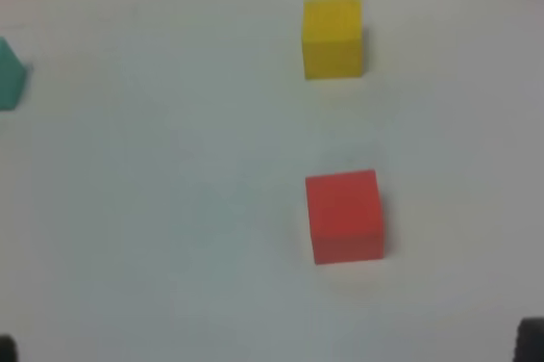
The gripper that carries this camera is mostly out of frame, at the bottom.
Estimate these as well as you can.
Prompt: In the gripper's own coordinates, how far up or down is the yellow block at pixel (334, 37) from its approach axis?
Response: up: 9 millimetres

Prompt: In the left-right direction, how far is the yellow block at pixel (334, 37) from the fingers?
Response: right: 71 millimetres

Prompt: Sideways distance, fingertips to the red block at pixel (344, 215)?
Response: right: 63 millimetres

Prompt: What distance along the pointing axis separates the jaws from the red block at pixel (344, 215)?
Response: around 220 millimetres

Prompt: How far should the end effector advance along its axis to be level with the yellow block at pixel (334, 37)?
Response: around 329 millimetres

